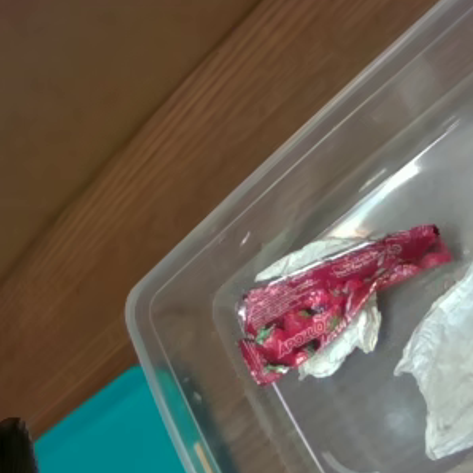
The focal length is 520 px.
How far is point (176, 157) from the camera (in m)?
0.446
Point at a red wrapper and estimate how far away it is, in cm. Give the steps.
Position in the image: (299, 310)
Opposite edges: (242, 349), (427, 226)
Size in pixels = sqrt((427 - 242)^2 + (349 - 226)^2) = 222 px
Physical size: about 13.3 cm
Distance = focal length * physical size / size in pixels = 520 * 13.3 / 222 = 31.2 cm
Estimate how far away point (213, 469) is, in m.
0.399
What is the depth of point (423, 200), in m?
0.328
